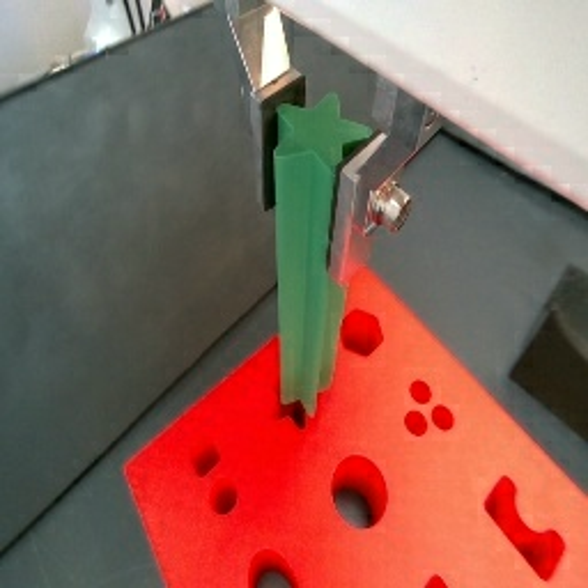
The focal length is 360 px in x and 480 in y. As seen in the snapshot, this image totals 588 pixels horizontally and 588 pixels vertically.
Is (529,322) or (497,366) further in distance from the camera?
(529,322)

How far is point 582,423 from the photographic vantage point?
0.964 ft

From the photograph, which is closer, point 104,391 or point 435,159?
point 104,391

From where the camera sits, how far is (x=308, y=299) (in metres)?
0.160

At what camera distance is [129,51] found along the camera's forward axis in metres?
0.303

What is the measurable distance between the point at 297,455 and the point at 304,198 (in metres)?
0.160

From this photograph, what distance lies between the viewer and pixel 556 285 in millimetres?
351

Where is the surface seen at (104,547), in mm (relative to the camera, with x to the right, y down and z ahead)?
(-136, 140, 264)

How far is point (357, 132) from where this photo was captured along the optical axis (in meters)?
0.124

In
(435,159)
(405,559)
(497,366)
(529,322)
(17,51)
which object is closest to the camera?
(405,559)

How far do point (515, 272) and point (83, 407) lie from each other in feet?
1.430

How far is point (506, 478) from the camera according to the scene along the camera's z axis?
0.237 m

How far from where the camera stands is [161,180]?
318 mm

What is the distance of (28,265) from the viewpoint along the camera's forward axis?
268mm

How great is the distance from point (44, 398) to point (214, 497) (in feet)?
0.484

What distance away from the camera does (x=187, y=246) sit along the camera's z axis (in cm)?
33.0

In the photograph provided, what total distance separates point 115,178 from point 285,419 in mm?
204

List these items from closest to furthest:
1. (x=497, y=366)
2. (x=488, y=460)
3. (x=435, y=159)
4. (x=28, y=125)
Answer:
(x=488, y=460) < (x=28, y=125) < (x=497, y=366) < (x=435, y=159)

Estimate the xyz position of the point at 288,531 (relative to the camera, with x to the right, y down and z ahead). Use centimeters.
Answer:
(0.1, 10.9, 22.2)

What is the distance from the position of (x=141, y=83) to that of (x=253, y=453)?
250 millimetres

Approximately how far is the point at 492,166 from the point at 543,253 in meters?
0.127

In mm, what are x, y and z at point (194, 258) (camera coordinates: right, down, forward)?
(-86, -27, 333)
